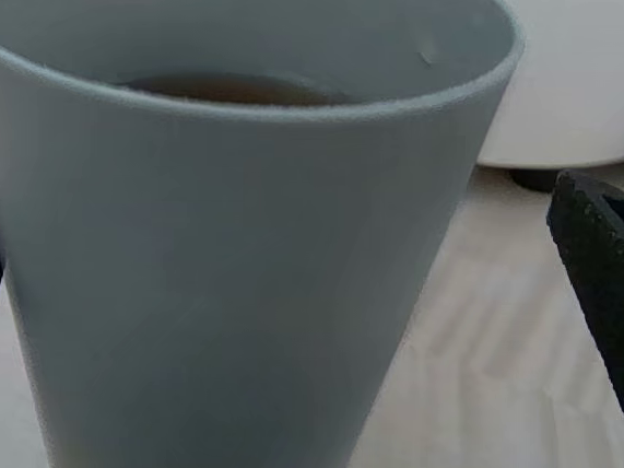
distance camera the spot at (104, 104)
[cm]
approximately 7.2 cm
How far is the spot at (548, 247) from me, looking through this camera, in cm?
approximately 27.5 cm
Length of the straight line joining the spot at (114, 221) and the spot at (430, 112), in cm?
approximately 3.8 cm
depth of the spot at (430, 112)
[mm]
approximately 81 mm
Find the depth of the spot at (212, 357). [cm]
approximately 9.6 cm
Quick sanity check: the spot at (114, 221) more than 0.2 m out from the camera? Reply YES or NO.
NO
